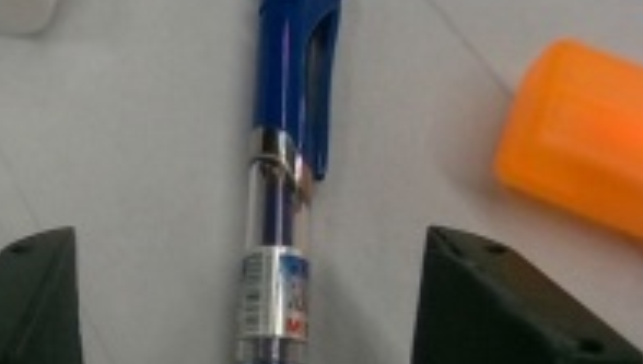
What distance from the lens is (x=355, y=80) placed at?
14.7cm

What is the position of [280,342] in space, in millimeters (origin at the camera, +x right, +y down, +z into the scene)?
(-7, 26, 113)

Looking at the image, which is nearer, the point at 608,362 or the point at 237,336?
the point at 608,362

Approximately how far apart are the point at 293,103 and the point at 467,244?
0.161 feet

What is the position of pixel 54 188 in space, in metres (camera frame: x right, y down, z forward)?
(-0.050, 0.001, 0.129)

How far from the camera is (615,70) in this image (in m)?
0.132

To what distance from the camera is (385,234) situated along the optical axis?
135mm

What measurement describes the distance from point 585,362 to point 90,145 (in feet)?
0.313

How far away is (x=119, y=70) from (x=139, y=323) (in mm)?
52

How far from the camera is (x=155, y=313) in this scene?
0.401 ft

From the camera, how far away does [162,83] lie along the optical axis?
0.461 feet

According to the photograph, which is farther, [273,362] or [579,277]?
[579,277]

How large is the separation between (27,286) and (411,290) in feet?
0.244

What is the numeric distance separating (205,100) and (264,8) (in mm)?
21

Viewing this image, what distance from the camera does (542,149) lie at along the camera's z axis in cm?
12.7

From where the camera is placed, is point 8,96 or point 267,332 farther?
point 8,96

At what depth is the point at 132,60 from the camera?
0.464ft

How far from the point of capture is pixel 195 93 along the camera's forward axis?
0.462ft

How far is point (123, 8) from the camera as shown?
146 millimetres

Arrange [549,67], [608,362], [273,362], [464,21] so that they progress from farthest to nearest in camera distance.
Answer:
[464,21]
[549,67]
[273,362]
[608,362]

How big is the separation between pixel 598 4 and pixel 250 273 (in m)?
0.094

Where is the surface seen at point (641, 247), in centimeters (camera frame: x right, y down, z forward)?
(5.6, 1.2, 14.0)

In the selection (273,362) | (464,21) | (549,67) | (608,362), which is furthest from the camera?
(464,21)
